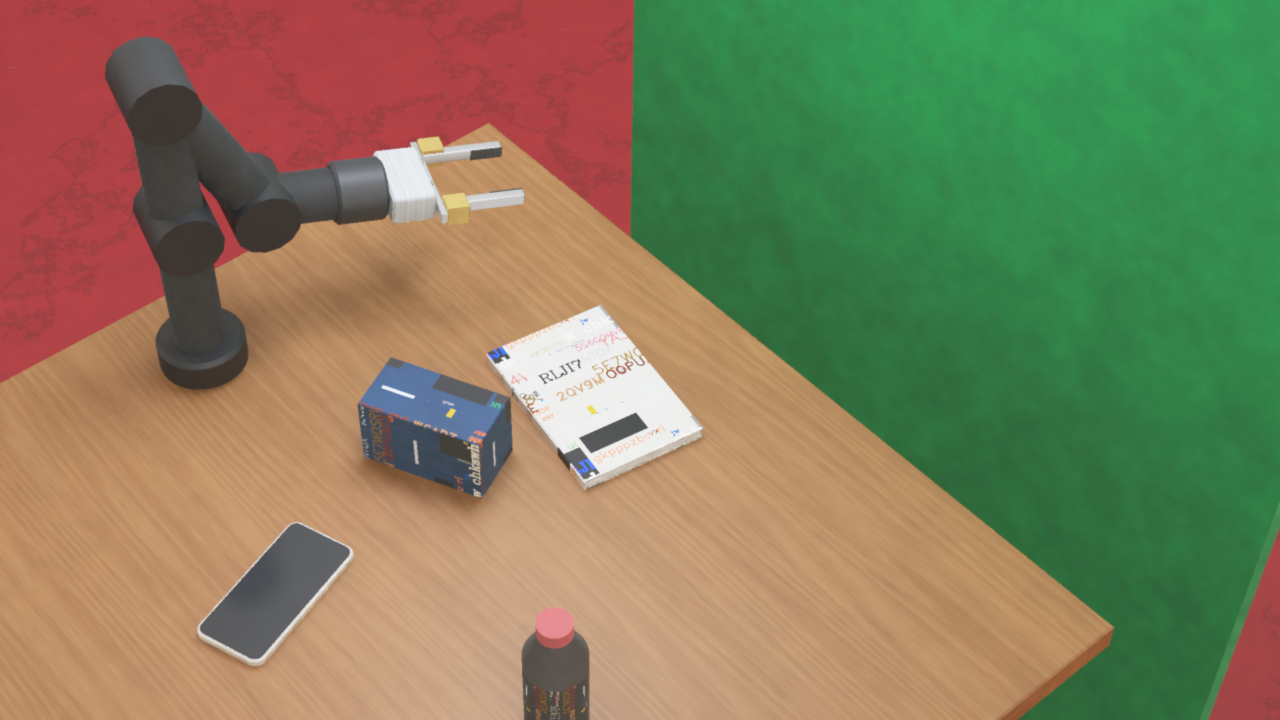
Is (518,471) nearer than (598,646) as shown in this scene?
No

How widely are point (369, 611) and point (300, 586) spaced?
6.4 cm

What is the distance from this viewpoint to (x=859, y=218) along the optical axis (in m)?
2.21

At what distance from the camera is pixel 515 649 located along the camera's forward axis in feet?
5.93

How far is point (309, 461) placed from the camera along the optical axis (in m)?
1.95

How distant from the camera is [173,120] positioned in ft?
5.83

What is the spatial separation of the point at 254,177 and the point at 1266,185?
0.87 meters

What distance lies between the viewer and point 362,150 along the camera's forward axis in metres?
3.32

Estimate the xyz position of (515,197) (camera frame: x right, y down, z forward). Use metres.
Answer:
(-0.117, -0.152, 2.006)

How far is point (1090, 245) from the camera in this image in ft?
6.39

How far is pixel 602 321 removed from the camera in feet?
6.75

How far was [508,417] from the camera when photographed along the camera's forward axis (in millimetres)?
1918

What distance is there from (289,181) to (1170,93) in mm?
781

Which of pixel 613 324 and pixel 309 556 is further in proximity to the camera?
pixel 613 324

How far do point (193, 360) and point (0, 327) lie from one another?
1.18 metres

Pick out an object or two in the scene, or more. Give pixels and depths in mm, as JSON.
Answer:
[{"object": "box", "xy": [436, 427], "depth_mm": 1879}, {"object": "book", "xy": [593, 397], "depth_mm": 1989}]

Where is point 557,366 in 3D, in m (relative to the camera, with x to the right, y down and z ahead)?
(-0.078, 0.006, 2.015)

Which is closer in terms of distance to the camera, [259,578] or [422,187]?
[259,578]
